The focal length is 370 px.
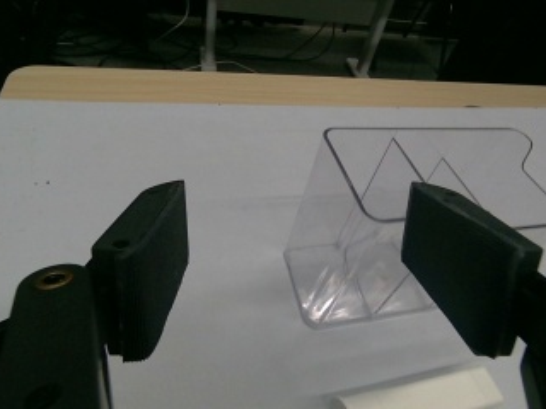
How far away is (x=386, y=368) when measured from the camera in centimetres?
21.3

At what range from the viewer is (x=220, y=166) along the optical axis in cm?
30.6

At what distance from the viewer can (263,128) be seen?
0.350 meters

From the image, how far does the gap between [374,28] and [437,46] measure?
0.859 meters

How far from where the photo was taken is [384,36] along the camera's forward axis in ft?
7.379

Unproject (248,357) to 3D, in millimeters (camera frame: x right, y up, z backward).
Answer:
(-14, -85, -205)

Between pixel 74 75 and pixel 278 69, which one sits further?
pixel 278 69

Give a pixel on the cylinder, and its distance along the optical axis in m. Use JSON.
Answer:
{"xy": [424, 392], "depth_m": 0.184}

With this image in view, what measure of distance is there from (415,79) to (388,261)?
1984 millimetres

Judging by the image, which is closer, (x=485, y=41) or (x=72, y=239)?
(x=72, y=239)

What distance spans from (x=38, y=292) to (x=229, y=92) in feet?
1.246

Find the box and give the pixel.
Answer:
[336,275]

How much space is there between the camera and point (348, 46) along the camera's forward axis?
2.058 m

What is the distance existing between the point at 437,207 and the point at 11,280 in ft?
0.757

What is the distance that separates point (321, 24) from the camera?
2.163 m

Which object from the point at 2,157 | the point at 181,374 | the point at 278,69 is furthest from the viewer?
the point at 278,69

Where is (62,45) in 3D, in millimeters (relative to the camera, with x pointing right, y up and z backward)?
(-906, 687, -1577)

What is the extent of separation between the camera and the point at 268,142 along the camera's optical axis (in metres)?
0.338

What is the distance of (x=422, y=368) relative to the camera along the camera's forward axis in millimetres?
217
